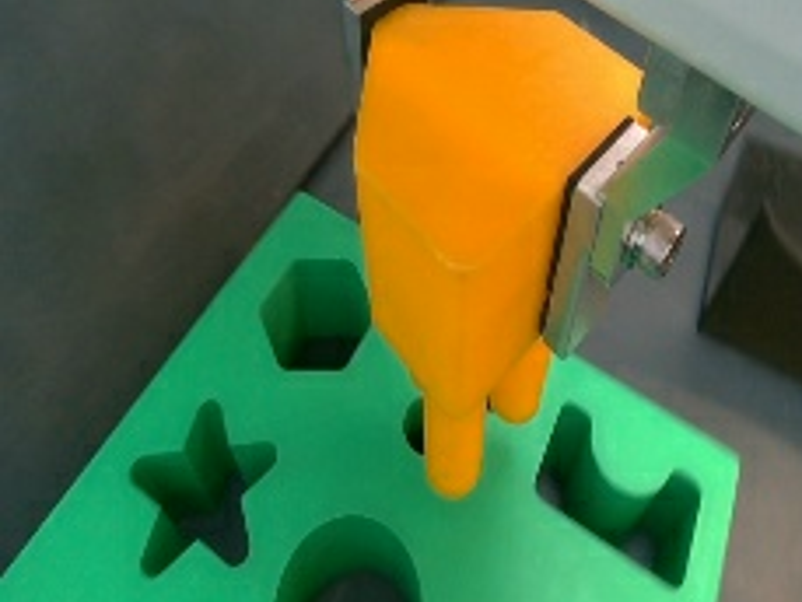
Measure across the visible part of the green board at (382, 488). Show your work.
Actual size ≈ 26.1 cm
Edge pixels: (75, 488), (733, 488)
Apparent size = 733 - 75 = 658 px
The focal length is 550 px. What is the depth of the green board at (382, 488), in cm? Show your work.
Distance = focal length · actual size / apparent size = 550 · 26.1 / 658 = 21.8 cm
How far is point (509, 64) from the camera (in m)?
0.129
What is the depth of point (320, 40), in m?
0.361
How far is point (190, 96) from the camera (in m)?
0.292
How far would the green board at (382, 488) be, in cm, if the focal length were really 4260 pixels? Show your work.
Distance = focal length · actual size / apparent size = 4260 · 26.1 / 658 = 169.0 cm
